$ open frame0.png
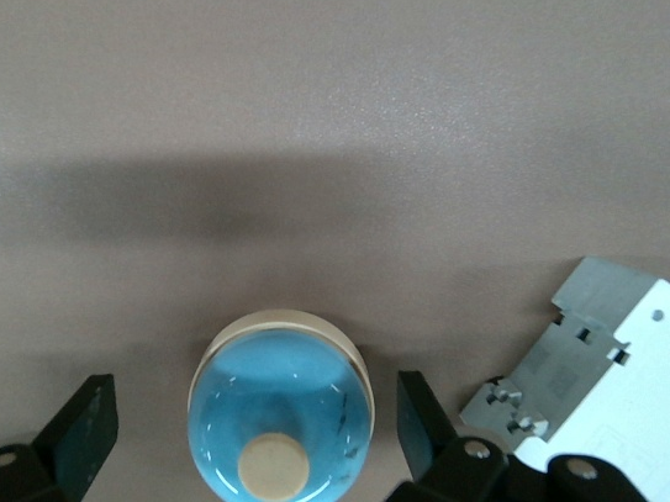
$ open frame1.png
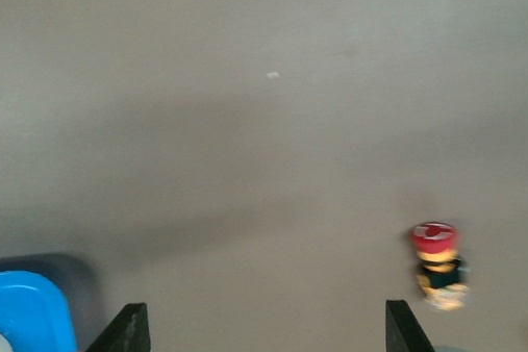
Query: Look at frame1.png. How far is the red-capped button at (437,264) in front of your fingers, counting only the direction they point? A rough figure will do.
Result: roughly 8 inches
